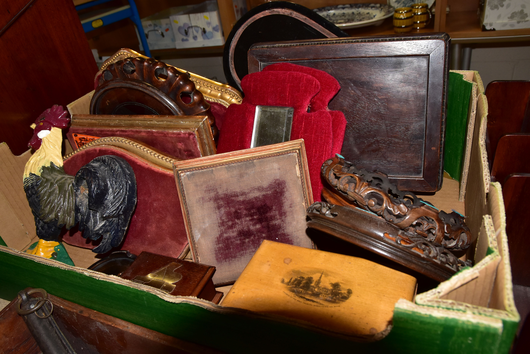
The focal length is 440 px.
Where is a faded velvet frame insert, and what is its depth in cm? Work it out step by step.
Location: (244, 204)
Edge pixels: (188, 240), (306, 163)
Size in the image = sqrt((306 - 188)^2 + (240 - 163)^2) = 141 px
Physical size: about 19.0 cm
Distance from the camera = focal length * physical size / size in the image = 440 * 19.0 / 141 = 59.3 cm
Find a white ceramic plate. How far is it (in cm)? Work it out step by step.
Location: (355, 14)
Edge pixels: (314, 11), (392, 13)
Size in the image = sqrt((392 - 314)^2 + (13 - 11)^2) = 78 px
Physical size: about 18.6 cm
Distance from the camera = focal length * physical size / size in the image = 440 * 18.6 / 78 = 104.9 cm
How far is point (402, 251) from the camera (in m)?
0.451
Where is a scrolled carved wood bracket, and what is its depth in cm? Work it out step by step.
Location: (385, 240)
Edge pixels: (308, 208), (470, 265)
Size in the image = sqrt((470 - 308)^2 + (265 - 208)^2) = 172 px
Physical size: about 17.9 cm
Distance from the camera = focal length * physical size / size in the image = 440 * 17.9 / 172 = 45.8 cm
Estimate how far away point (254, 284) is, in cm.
50.6
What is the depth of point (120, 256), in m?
0.655
